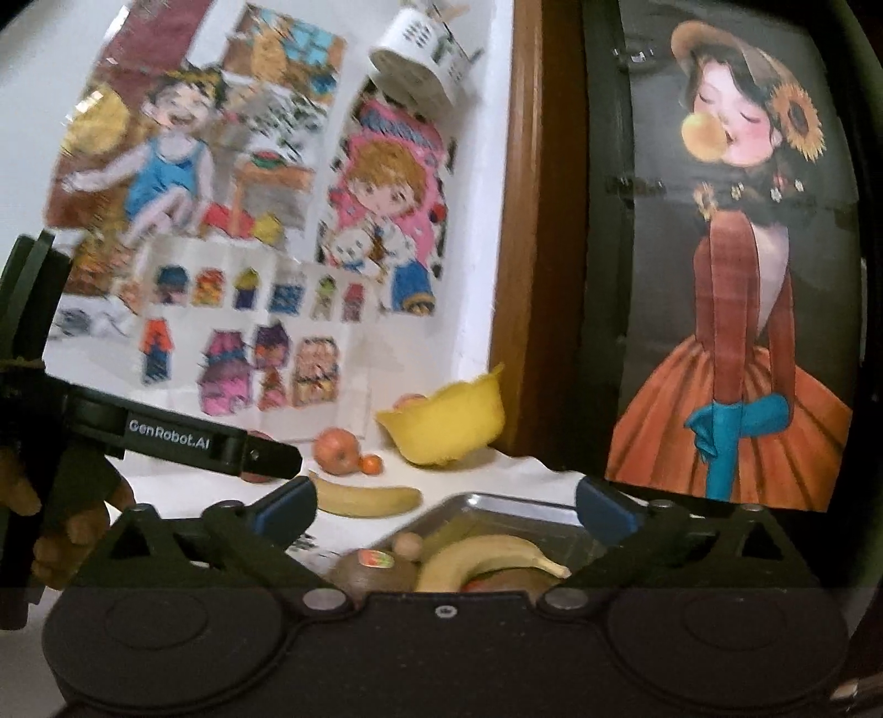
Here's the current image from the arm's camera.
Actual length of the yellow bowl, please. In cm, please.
~16.7 cm.
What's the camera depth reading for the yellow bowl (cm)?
~56.8 cm.
